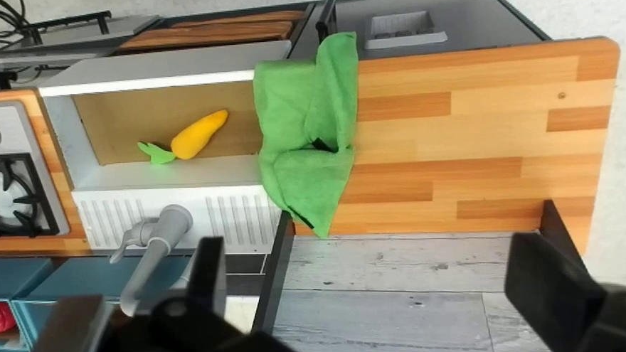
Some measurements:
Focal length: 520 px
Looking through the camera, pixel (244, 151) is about 32.3 inches away.
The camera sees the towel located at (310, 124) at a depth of 25.1 inches.
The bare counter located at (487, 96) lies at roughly 24.6 inches from the camera.
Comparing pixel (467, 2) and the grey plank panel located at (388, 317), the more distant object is pixel (467, 2).
